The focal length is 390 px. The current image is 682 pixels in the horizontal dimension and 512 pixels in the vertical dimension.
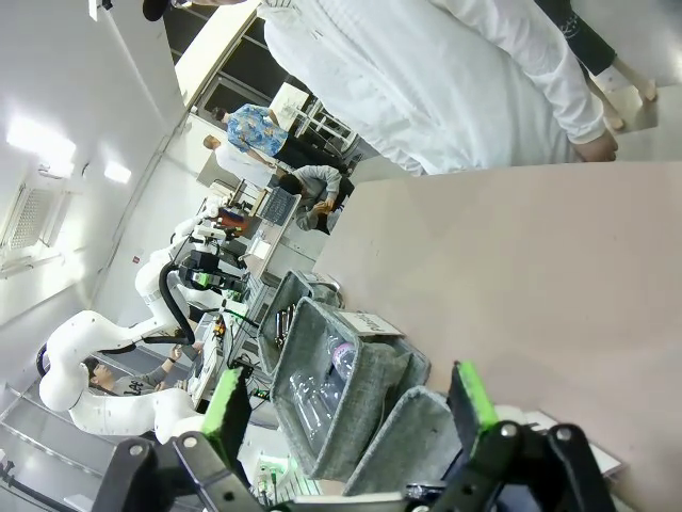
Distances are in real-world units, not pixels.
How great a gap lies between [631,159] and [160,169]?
5770 millimetres

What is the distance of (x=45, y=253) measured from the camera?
286.1 centimetres

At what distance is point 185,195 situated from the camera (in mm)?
5439

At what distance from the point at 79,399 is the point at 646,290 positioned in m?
1.119

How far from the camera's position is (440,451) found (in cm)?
38.7

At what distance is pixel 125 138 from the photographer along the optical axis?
12.024ft

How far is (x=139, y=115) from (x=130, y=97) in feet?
1.700

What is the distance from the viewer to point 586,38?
3.564ft

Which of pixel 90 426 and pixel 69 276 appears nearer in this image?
pixel 90 426

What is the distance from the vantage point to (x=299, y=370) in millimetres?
736

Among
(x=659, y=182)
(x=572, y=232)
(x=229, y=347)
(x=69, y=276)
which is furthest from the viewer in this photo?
(x=69, y=276)

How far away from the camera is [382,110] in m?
0.671

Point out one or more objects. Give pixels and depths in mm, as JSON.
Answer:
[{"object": "basket", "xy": [410, 442], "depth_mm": 393}]

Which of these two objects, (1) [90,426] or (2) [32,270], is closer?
(1) [90,426]

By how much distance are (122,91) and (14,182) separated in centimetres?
149.3

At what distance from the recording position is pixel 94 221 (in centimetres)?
387.1

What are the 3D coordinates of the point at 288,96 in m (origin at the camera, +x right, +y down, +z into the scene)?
(-0.761, -2.402, 5.096)

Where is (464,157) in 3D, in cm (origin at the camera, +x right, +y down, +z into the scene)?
(23.0, -20.2, 67.7)
